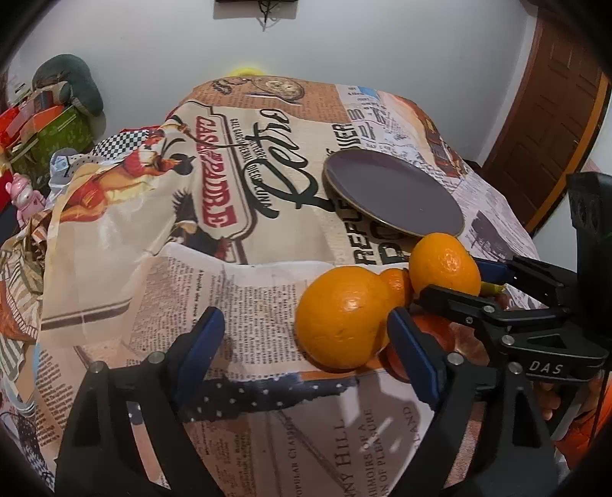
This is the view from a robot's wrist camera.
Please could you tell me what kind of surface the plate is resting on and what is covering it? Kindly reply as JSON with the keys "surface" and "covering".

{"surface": "table", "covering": "cloth printed with retro newspaper-style text and pictures"}

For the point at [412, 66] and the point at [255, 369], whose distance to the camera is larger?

point at [412, 66]

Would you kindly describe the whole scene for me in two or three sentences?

A table covered with a vintage-style printed cloth holds a round grey plate and a small group of fruit, including an orange close to the camera. Black gripper jaws reach in from the bottom edge, and another black gripper arm comes in from the right near the fruit. Behind the table are a plain pale wall, a brown door on the right and a colourful pile of items, including a pink toy, on the left.

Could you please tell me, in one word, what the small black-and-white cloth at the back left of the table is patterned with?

Checkered

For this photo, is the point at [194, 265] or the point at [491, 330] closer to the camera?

point at [491, 330]

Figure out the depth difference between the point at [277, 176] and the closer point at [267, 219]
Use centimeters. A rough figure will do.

5

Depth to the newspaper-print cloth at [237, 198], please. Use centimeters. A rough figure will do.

24

